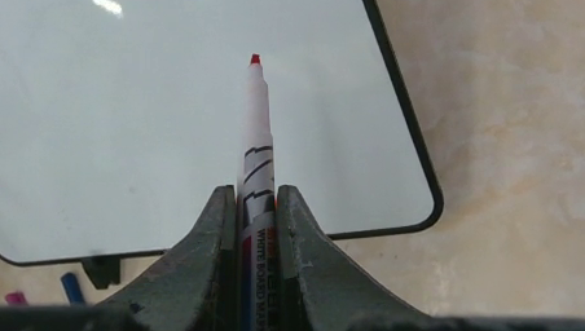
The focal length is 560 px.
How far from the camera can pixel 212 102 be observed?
0.34 metres

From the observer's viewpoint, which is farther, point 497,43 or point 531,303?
point 497,43

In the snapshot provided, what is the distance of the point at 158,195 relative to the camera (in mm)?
410

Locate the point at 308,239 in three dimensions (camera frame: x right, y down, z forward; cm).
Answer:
(0.3, 1.3, 10.2)

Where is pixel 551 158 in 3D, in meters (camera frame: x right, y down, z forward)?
(0.162, -0.005, 0.354)

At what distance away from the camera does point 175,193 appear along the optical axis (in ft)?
1.32

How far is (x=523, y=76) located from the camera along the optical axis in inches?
14.48

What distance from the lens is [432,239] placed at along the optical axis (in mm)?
380

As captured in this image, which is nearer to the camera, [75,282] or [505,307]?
[505,307]

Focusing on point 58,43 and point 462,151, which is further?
point 462,151

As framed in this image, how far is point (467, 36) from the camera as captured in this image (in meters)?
0.39

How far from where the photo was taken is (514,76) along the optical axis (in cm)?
37.0

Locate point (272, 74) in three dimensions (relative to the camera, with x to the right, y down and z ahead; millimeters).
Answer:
(-12, -52, 317)

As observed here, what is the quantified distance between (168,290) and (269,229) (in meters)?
0.04

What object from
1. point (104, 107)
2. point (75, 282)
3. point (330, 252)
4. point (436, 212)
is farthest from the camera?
point (75, 282)

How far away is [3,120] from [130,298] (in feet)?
1.27

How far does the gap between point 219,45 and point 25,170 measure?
0.725 ft

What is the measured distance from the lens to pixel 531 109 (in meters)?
0.36

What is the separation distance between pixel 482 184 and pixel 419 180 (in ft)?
0.20

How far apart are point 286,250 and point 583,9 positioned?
0.34 metres

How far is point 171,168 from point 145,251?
0.10 metres

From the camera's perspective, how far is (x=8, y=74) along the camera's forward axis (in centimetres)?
37.7

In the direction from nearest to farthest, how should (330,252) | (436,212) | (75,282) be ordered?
(330,252)
(436,212)
(75,282)
